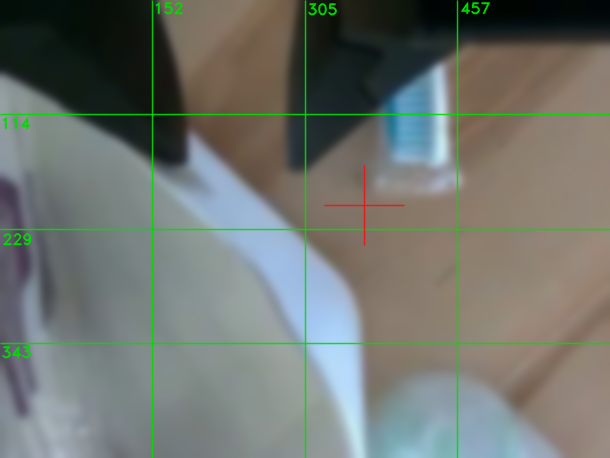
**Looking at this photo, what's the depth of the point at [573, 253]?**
0.151 m

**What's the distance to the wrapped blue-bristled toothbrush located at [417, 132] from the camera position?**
0.146 m

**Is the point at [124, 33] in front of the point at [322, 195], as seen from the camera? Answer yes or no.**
yes

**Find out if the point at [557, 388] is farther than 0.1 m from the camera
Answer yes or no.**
yes

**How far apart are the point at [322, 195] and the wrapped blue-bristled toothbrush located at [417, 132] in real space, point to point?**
0.034 m

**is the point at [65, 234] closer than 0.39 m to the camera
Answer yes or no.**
yes

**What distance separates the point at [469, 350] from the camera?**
0.155 m

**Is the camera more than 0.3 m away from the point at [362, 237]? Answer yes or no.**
no

